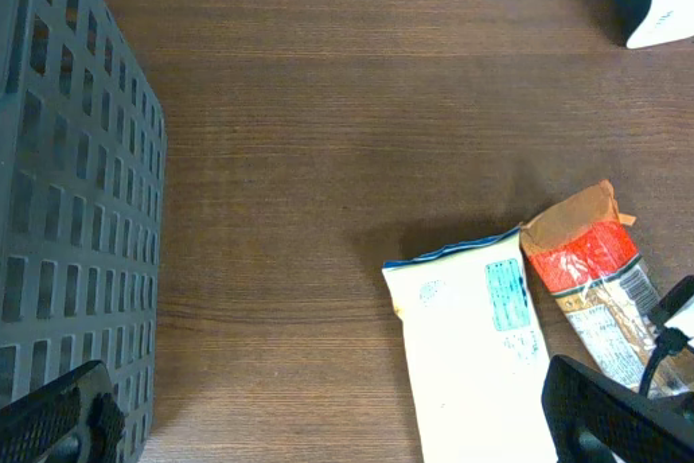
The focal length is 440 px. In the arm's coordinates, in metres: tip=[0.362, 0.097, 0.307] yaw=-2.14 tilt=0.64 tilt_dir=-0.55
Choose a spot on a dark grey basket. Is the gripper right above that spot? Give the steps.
Dark grey basket: at (50, 307)
Where the gripper would land: (335, 327)
Offset right in the image ≈ -0.141 m
Offset up in the image ≈ 0.016 m
Image right, in the arm's axes = (cos(yaw), sin(yaw)) = (cos(-2.14), sin(-2.14)) = (-0.539, -0.842)
Image up, in the arm's axes = (-sin(yaw), cos(yaw)) = (0.842, -0.539)
Move = offset right · image right + offset up · image up = -0.141 · (-0.539, -0.842) + 0.016 · (0.842, -0.539) = (0.089, 0.110) m
Target = tip + move = (0.362, 0.097) + (0.089, 0.110) = (0.451, 0.207) m
Distance to move = √(0.089² + 0.110²) = 0.141 m
Lined up (within 0.02 m)? 0.141 ≥ 0.02, so no
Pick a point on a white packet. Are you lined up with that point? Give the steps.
White packet: at (474, 342)
Where the gripper would land: (335, 327)
Offset right in the image ≈ 0.119 m
Offset up in the image ≈ -0.010 m
Image right, in the arm's axes = (cos(yaw), sin(yaw)) = (cos(-2.14), sin(-2.14)) = (-0.539, -0.842)
Image up, in the arm's axes = (-sin(yaw), cos(yaw)) = (0.842, -0.539)
Move = offset right · image right + offset up · image up = 0.119 · (-0.539, -0.842) + (-0.010) · (0.842, -0.539) = (-0.073, -0.095) m
Target = tip + move = (0.362, 0.097) + (-0.073, -0.095) = (0.289, 0.002) m
Distance to move = √((-0.073)² + (-0.095)²) = 0.120 m
Lined up (within 0.02 m)? 0.120 ≥ 0.02, so no
